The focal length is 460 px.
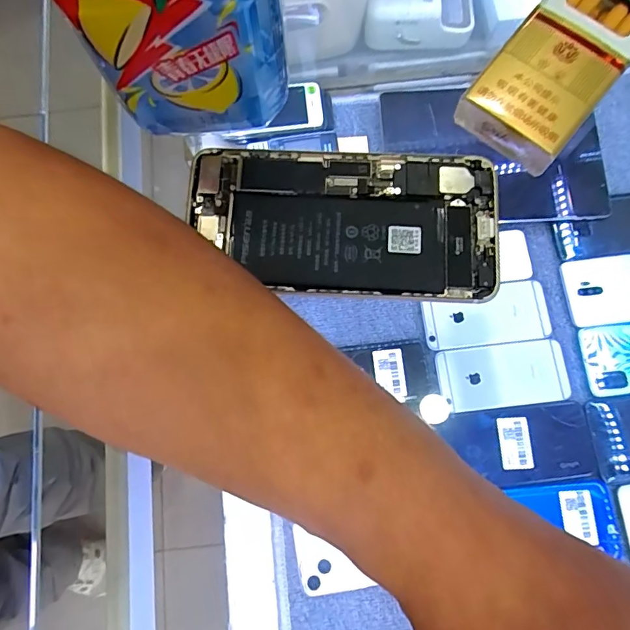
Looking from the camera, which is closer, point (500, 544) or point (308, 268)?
point (500, 544)

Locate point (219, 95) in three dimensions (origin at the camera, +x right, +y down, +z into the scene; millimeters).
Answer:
(-44, -102, 214)

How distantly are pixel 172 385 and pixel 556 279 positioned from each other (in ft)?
1.57

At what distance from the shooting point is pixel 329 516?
0.16 metres

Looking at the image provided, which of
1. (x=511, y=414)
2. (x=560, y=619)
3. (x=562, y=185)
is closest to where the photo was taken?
(x=560, y=619)

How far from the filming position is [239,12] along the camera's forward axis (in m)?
0.17

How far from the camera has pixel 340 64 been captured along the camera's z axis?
576 mm

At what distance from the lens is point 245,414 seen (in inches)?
6.21

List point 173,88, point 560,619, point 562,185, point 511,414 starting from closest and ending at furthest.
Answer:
point 560,619 < point 173,88 < point 511,414 < point 562,185

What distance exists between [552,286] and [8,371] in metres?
0.51

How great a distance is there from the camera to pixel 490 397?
1.581 feet

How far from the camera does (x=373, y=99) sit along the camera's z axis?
1.851 ft

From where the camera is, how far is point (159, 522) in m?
1.05

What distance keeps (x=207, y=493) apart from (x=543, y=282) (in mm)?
860

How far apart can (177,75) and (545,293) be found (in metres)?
0.45

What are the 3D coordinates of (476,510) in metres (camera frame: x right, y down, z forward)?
(0.056, 0.068, 0.161)

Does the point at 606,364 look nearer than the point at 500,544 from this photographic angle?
No

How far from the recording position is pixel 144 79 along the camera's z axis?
0.662 feet

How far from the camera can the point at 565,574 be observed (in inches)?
5.87

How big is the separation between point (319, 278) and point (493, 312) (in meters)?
0.33

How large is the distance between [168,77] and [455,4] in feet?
1.70

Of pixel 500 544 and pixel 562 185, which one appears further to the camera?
pixel 562 185

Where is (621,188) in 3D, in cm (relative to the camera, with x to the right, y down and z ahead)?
(35.8, -14.8, 54.1)
